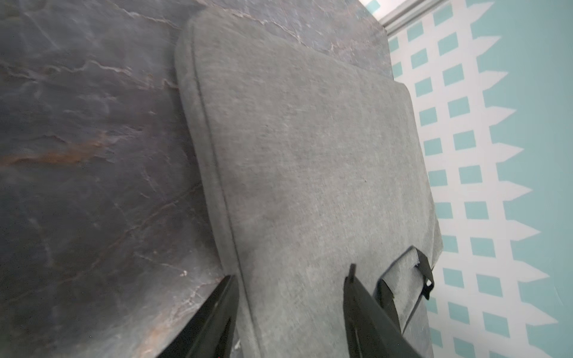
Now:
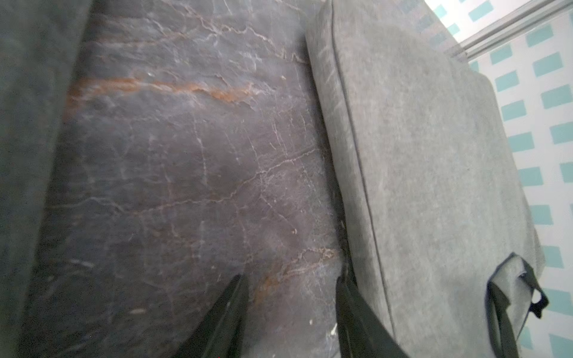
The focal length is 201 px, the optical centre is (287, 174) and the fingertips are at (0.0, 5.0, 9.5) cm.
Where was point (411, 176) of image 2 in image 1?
[293, 201]
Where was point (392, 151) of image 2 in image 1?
[272, 179]
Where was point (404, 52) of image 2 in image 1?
[296, 72]
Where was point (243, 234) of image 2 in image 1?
[116, 299]
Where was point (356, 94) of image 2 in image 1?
[220, 126]
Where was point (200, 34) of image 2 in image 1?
[9, 87]
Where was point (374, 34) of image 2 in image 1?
[252, 57]
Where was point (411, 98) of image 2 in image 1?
[300, 120]
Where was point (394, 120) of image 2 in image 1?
[275, 146]
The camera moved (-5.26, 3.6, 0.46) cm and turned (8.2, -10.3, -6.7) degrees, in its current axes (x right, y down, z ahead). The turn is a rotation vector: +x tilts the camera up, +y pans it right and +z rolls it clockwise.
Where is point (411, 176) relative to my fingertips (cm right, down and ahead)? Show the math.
Match in image 1: (293, 201)
Lens distortion: small
Without the rotation = (293, 201) rotated by (-8.2, 10.3, 6.7) degrees = (325, 235)
Disparity in x = 325 - 411 = -86 px
Pixels from centre = 325 - 287 = 38 px
Depth = (focal length * move right - pixels from centre * move ahead) / disparity = (201 * (-5.26) - 38 * 0.46) / (-86) = (-1057.26 - 17.48) / (-86) = -1074.74 / (-86) = 12.5 cm
Right of the camera = (x - centre x) * depth / focal length = (411 - 287) * 12.5 / 201 = 7.7 cm
Down from the camera = (y - centre y) * depth / focal length = (176 - 174) * 12.5 / 201 = 0.1 cm
Offset = (right, down, depth) - fingertips = (7.7, 0.1, 12.5) - (0.0, 5.0, 9.5) = (7.7, -4.9, 3.0) cm
If I closed now, would that point be between the fingertips? no
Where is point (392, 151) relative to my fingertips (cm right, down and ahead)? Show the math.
Match in image 1: (272, 179)
Lens distortion: small
Without the rotation = (272, 179) rotated by (-8.2, 10.3, 6.7) degrees = (306, 208)
Disparity in x = 306 - 392 = -86 px
Pixels from centre = 306 - 287 = 19 px
Depth = (focal length * move right - pixels from centre * move ahead) / disparity = (201 * (-5.26) - 19 * 0.46) / (-86) = (-1057.26 - 8.74) / (-86) = -1066 / (-86) = 12.4 cm
Right of the camera = (x - centre x) * depth / focal length = (392 - 287) * 12.4 / 201 = 6.5 cm
Down from the camera = (y - centre y) * depth / focal length = (151 - 174) * 12.4 / 201 = -1.4 cm
Offset = (right, down, depth) - fingertips = (6.5, -1.4, 12.4) - (0.0, 5.0, 9.5) = (6.5, -6.4, 2.9) cm
If I closed now, would that point be between the fingertips? no
